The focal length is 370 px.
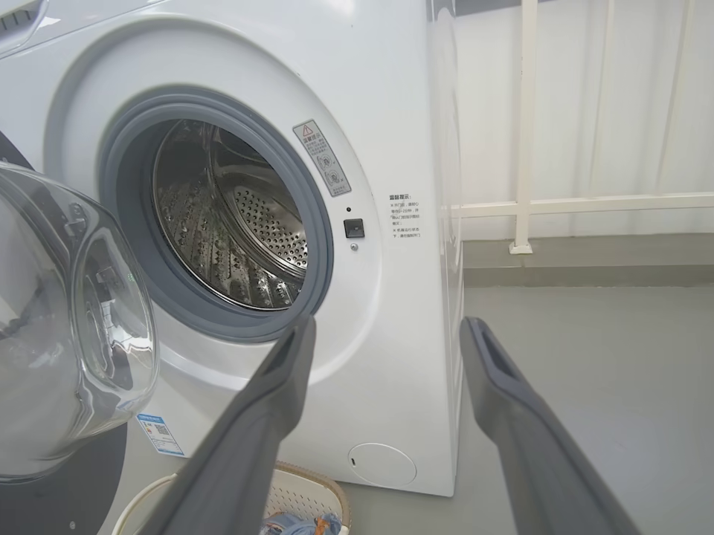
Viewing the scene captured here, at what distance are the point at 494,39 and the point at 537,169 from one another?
0.398 meters

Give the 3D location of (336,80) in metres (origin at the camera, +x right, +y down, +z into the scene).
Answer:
(-0.018, -0.169, 0.331)

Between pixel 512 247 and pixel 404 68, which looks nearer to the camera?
pixel 404 68

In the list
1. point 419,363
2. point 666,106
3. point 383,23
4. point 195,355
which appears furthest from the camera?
point 666,106

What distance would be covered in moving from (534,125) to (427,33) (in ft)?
3.093

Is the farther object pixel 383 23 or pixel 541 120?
pixel 541 120

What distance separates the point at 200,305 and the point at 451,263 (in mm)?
376

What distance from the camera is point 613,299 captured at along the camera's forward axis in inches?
39.16

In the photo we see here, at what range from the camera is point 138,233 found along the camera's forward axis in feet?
1.760

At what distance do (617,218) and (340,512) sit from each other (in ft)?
4.057

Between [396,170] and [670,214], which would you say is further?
[670,214]

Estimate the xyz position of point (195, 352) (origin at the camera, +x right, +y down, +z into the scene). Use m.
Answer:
(-0.249, 0.132, 0.576)

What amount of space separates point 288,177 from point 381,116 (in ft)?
0.405

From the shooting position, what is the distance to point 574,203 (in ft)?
3.533

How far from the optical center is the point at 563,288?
1088mm

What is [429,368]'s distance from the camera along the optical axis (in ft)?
1.446

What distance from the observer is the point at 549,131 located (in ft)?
3.525

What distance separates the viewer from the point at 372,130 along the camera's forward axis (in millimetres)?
341

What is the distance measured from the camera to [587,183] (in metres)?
1.101

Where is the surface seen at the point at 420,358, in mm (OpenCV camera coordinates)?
(76, 110, 437)

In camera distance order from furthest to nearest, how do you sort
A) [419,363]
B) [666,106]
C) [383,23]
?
[666,106]
[419,363]
[383,23]

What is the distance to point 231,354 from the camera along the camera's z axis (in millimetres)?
558

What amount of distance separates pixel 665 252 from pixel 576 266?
27.7cm
